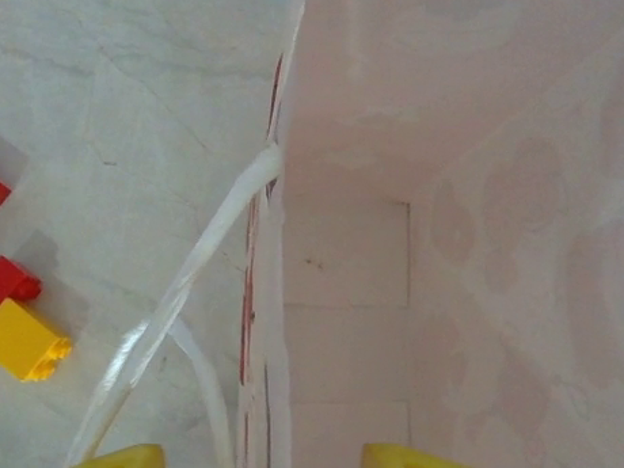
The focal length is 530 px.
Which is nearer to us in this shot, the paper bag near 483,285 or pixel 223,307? the paper bag near 483,285
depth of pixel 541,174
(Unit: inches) 9 in
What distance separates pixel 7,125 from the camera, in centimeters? 34 cm
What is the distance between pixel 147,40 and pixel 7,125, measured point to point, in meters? 0.11 m
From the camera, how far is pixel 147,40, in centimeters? 37 cm
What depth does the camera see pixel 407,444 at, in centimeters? 34 cm
